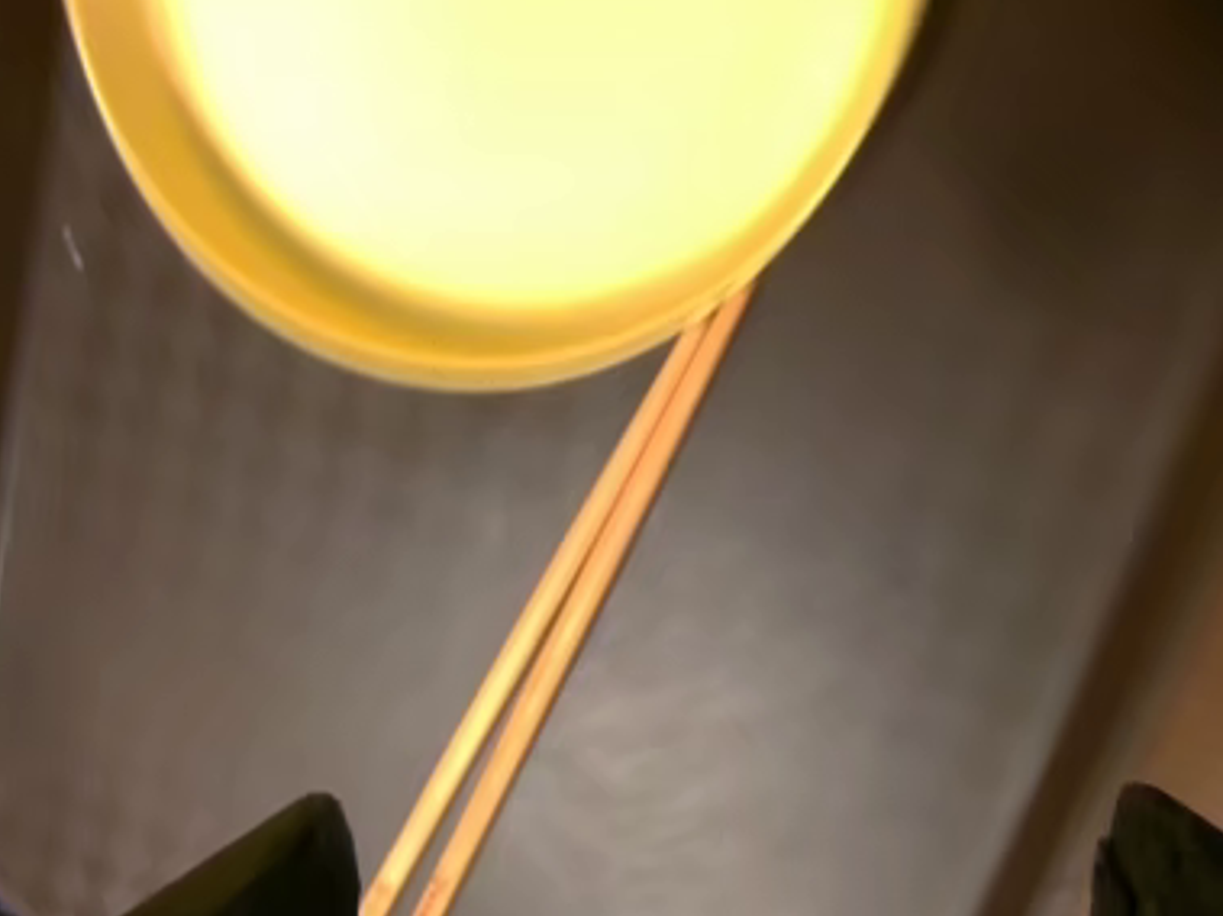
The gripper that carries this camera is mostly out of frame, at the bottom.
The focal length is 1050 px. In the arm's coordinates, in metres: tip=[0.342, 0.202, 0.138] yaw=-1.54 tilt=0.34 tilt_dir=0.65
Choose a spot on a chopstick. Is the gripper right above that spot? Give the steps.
Chopstick: pixel (701, 343)
Spot straight below the gripper: (844, 557)
Offset right in the image ≈ -0.033 m
Offset up in the image ≈ 0.048 m
Image right, in the arm's axes = (cos(yaw), sin(yaw)) = (cos(-1.54), sin(-1.54)) = (0.031, -1.000)
Image up, in the arm's axes = (-sin(yaw), cos(yaw)) = (1.000, 0.031)
Move = offset right × image right + offset up × image up = -0.033 × (0.031, -1.000) + 0.048 × (1.000, 0.031) = (0.047, 0.034) m
New position = tip + move = (0.342, 0.202) + (0.047, 0.034) = (0.389, 0.236) m
Distance to move = √(0.047² + 0.034²) = 0.058 m
Lined up (within 0.02 m)? 0.058 ≥ 0.02, so no
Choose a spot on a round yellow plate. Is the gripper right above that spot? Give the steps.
Round yellow plate: pixel (485, 133)
Spot straight below the gripper: (844, 557)
Offset right in the image ≈ -0.081 m
Offset up in the image ≈ 0.095 m
Image right, in the arm's axes = (cos(yaw), sin(yaw)) = (cos(-1.54), sin(-1.54)) = (0.031, -1.000)
Image up, in the arm's axes = (-sin(yaw), cos(yaw)) = (1.000, 0.031)
Move = offset right × image right + offset up × image up = -0.081 × (0.031, -1.000) + 0.095 × (1.000, 0.031) = (0.092, 0.084) m
New position = tip + move = (0.342, 0.202) + (0.092, 0.084) = (0.434, 0.286) m
Distance to move = √(0.092² + 0.084²) = 0.125 m
Lined up (within 0.02 m)? 0.125 ≥ 0.02, so no
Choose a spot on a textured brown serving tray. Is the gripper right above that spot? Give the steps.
Textured brown serving tray: pixel (237, 533)
Spot straight below the gripper: (844, 557)
Offset right in the image ≈ -0.155 m
Offset up in the image ≈ 0.000 m
Image right, in the arm's axes = (cos(yaw), sin(yaw)) = (cos(-1.54), sin(-1.54)) = (0.031, -1.000)
Image up, in the arm's axes = (-sin(yaw), cos(yaw)) = (1.000, 0.031)
Move = offset right × image right + offset up × image up = -0.155 × (0.031, -1.000) + 0.000 × (1.000, 0.031) = (-0.005, 0.155) m
New position = tip + move = (0.342, 0.202) + (-0.005, 0.155) = (0.337, 0.357) m
Distance to move = √((-0.005)² + 0.155²) = 0.155 m
Lined up (within 0.02 m)? 0.155 ≥ 0.02, so no
